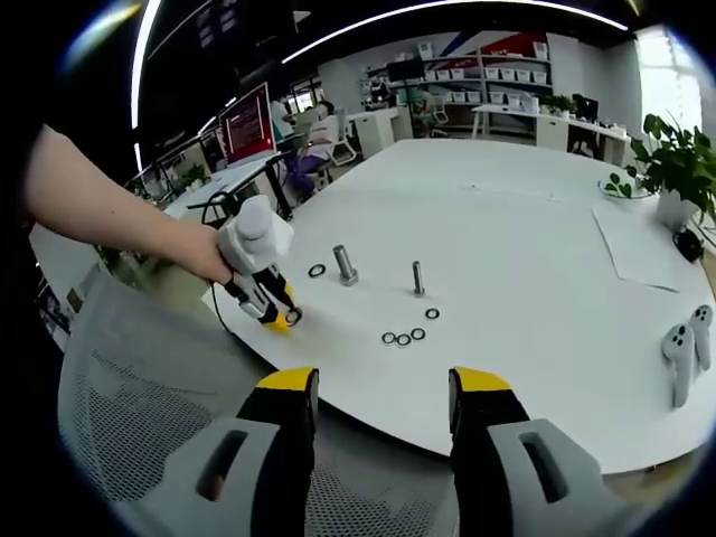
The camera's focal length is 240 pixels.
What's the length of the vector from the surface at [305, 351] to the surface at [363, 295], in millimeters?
Best guess: 123 mm.
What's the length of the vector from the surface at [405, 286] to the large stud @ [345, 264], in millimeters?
Best guess: 100 mm.
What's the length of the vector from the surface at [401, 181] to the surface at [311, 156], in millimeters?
Best guess: 2101 mm.
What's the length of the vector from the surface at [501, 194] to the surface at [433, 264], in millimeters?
Best guess: 318 mm.
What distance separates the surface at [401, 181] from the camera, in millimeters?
Roughly 682 mm.
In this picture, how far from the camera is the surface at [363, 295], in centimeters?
Estimated at 36.6 cm.
